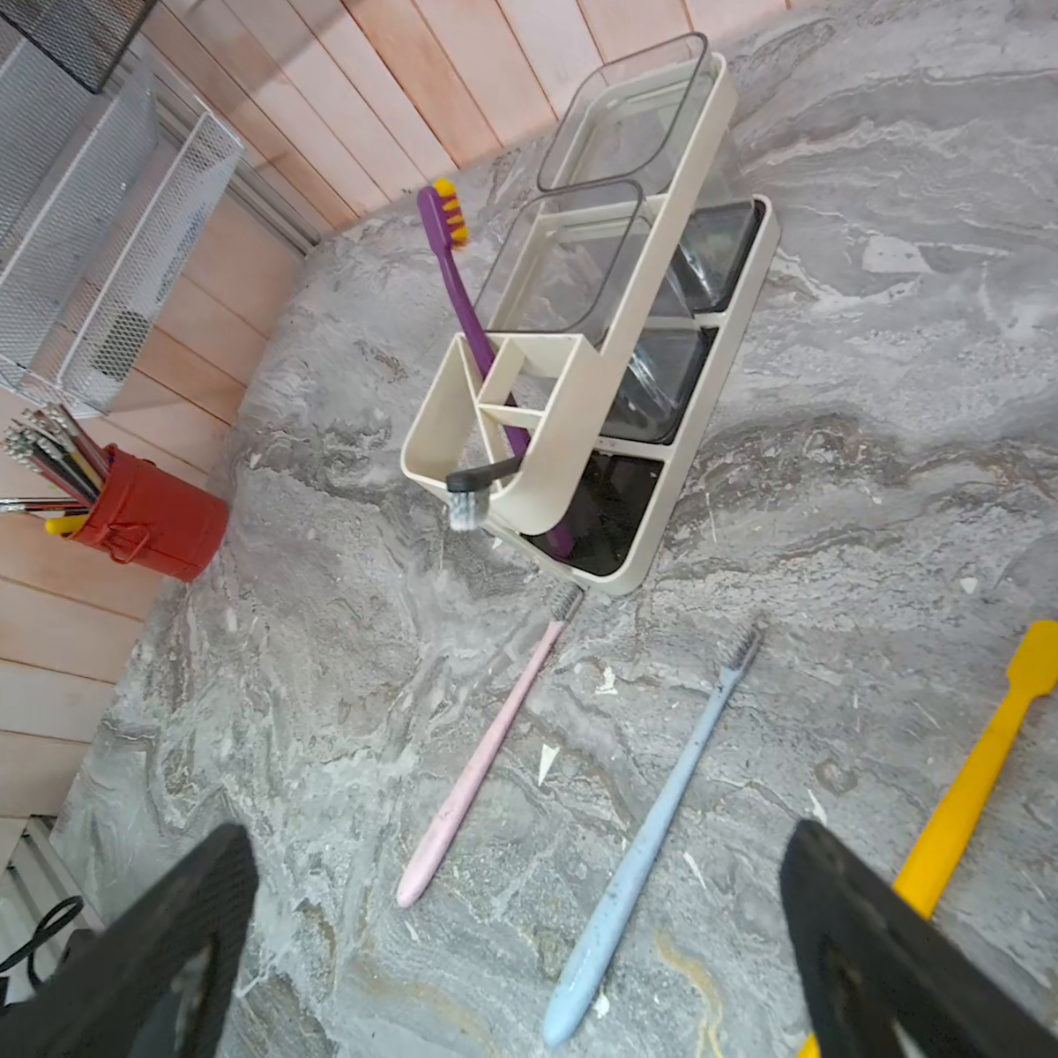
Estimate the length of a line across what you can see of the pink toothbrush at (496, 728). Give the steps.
Actual size ≈ 18.8 cm
Edge pixels: (400, 906), (574, 586)
Size in the image = √((574 - 400)² + (906 - 586)²) = 364 px
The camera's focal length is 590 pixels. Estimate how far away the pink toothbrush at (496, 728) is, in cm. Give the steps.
Depth = focal length × actual size / size in the image = 590 × 18.8 / 364 = 30.5 cm
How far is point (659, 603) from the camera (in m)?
0.306
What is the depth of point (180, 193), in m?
0.636
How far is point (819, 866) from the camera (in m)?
0.090
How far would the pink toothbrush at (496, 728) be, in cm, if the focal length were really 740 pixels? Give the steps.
Depth = focal length × actual size / size in the image = 740 × 18.8 / 364 = 38.2 cm
